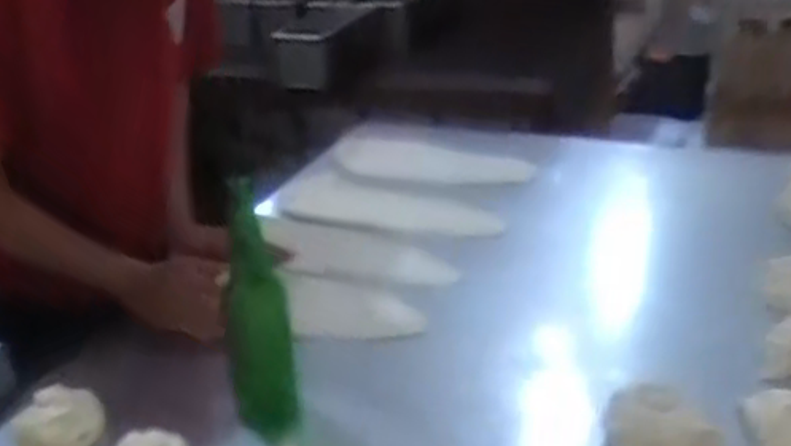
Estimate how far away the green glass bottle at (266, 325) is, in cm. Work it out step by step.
Edge pixels: (241, 178), (271, 442)
Actual size ~ 29.0 cm
Size in the image = sqrt((271 - 241)**2 + (442 - 178)**2) = 266 px
Focal length ~ 920 px
Distance from the camera = focal length * actual size / size in the image = 920 * 29.0 / 266 = 100.3 cm
